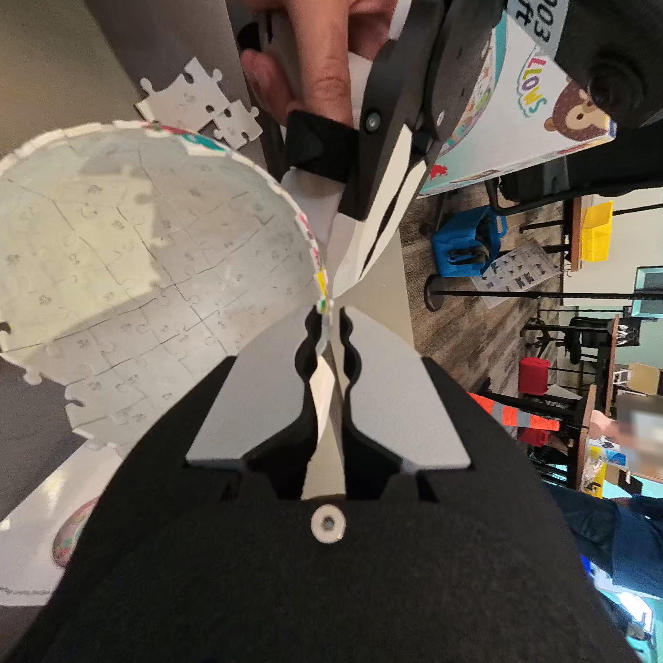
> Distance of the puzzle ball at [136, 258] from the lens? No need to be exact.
Approx. 14 centimeters
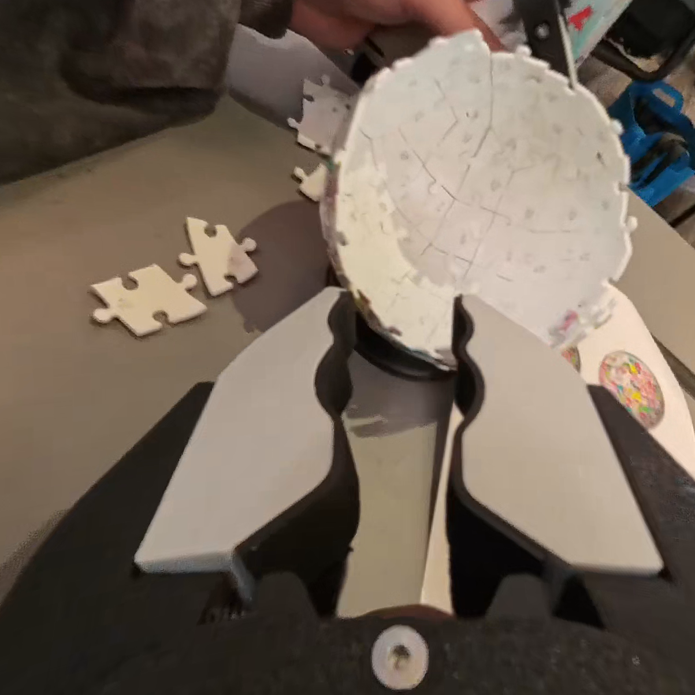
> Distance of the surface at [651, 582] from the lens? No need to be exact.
Approx. 6 centimeters
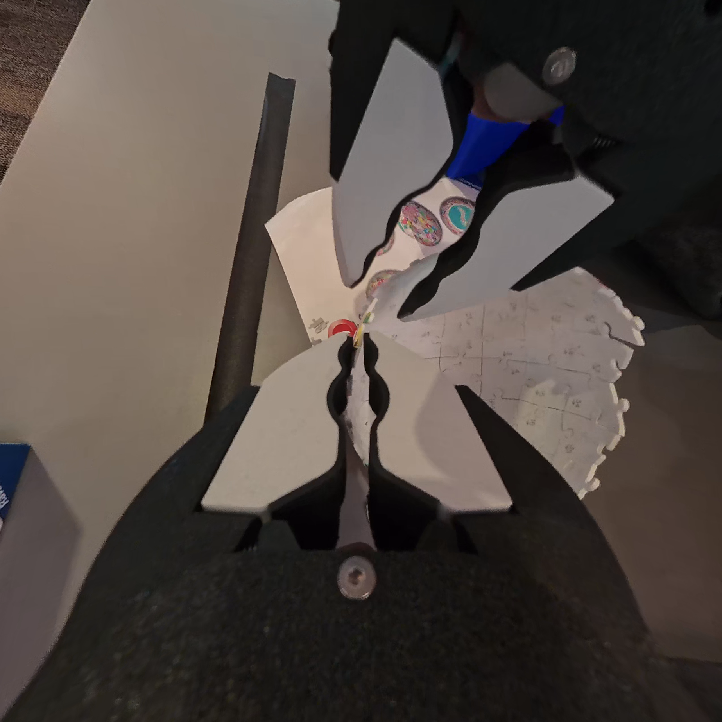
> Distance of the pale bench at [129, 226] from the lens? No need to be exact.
Approx. 22 centimeters
